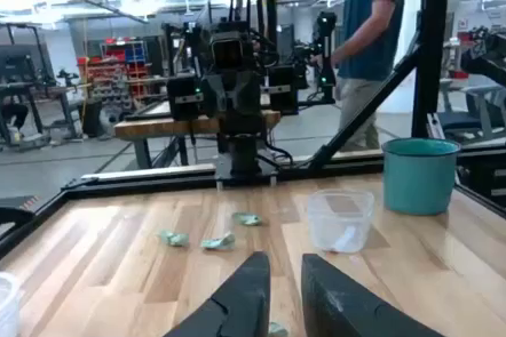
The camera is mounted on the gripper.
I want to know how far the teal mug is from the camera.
0.52m.
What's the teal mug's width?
0.10m.
